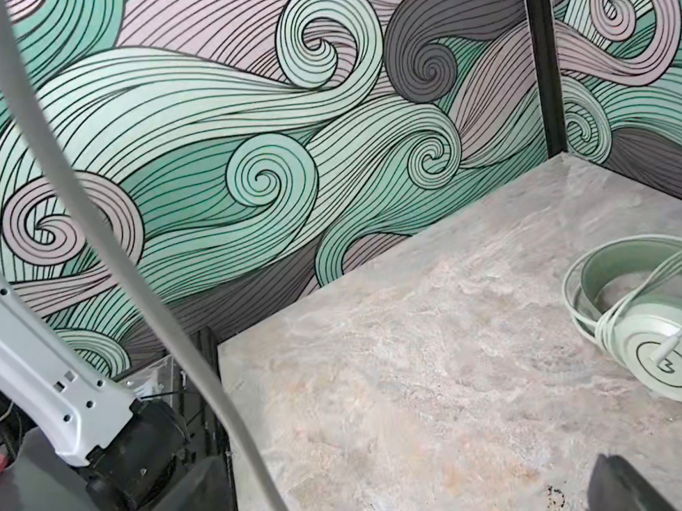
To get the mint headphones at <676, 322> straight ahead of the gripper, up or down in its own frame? Move the gripper down.
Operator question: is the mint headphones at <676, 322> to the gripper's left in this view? No.
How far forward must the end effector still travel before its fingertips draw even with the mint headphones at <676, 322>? It's 27.6 cm.
